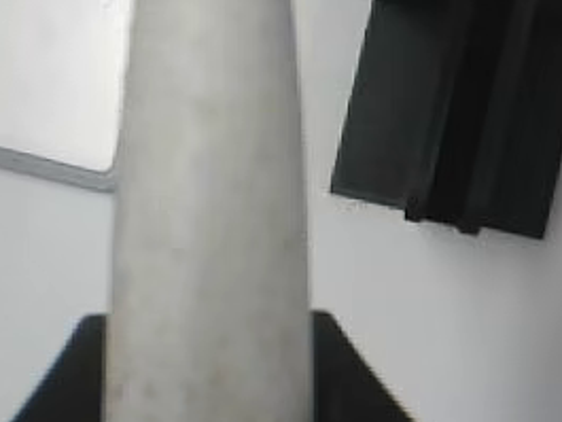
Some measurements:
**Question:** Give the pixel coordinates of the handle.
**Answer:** (204,90)

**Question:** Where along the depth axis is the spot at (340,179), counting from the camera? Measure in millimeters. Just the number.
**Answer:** 396

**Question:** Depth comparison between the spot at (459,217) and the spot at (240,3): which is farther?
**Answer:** spot at (459,217)

